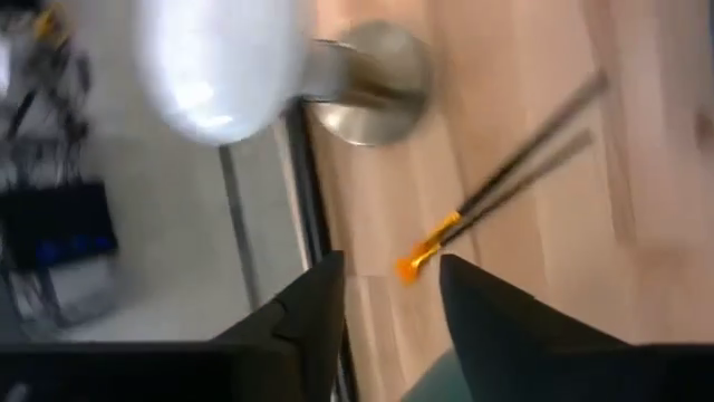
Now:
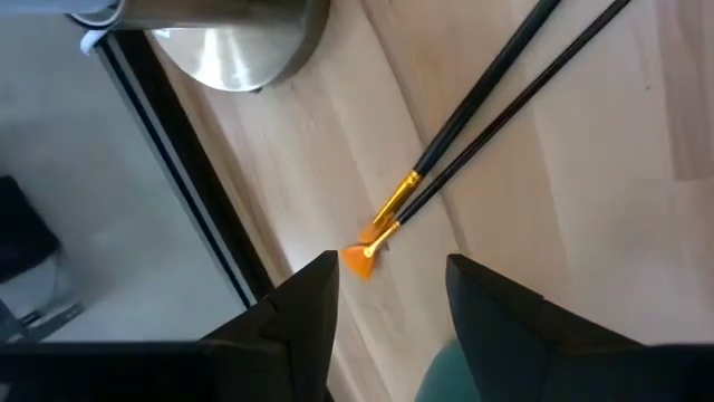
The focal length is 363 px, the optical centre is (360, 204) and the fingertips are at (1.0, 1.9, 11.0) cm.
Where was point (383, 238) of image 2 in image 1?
[427, 255]
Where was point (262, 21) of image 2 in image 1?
[388, 109]
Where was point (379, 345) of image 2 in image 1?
[407, 342]
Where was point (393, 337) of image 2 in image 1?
[418, 337]
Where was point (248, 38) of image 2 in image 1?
[373, 116]
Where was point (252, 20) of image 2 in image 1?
[379, 108]
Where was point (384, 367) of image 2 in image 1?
[406, 363]
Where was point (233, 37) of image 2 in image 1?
[364, 114]
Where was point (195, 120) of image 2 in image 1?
[319, 156]
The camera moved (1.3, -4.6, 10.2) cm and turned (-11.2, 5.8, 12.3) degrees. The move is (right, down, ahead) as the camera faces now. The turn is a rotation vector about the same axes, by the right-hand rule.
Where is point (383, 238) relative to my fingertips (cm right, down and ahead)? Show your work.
In image 1: (427, 255)
Lens distortion: small
Without the rotation = (427, 255) rotated by (11.2, -5.8, -12.3) degrees = (391, 173)
Shift in y = 173 - 238 = -65 px
Pixels from centre = 173 - 204 = -31 px
Depth = (focal length * move down - pixels from centre * move ahead) / shift = (363 * (-4.6) - (-31) * 10.2) / (-65) = (-1669.8 - (-316.2)) / (-65) = -1353.6 / (-65) = 20.8 cm
Right of the camera = (x - centre x) * depth / focal length = (383 - 360) * 20.8 / 363 = 1.3 cm
Down from the camera = (y - centre y) * depth / focal length = (238 - 204) * 20.8 / 363 = 1.9 cm
From the fingertips = (right, down, depth) - fingertips = (1.3, 1.9, 20.8) - (1.0, 1.9, 11.0) = (0.3, 0.0, 9.8) cm
Between the fingers? no
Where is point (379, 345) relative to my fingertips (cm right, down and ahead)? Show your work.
In image 1: (407, 342)
Lens distortion: small
Without the rotation = (407, 342) rotated by (11.2, -5.8, -12.3) degrees = (388, 257)
Shift in y = 257 - 345 = -88 px
Pixels from centre = 257 - 204 = 53 px
Depth = (focal length * move down - pixels from centre * move ahead) / shift = (363 * (-4.6) - 53 * 10.2) / (-88) = (-1669.8 - 540.6) / (-88) = -2210.4 / (-88) = 25.1 cm
Right of the camera = (x - centre x) * depth / focal length = (379 - 360) * 25.1 / 363 = 1.3 cm
Down from the camera = (y - centre y) * depth / focal length = (345 - 204) * 25.1 / 363 = 9.7 cm
From the fingertips = (right, down, depth) - fingertips = (1.3, 9.7, 25.1) - (1.0, 1.9, 11.0) = (0.3, 7.8, 14.1) cm
Between the fingers? no
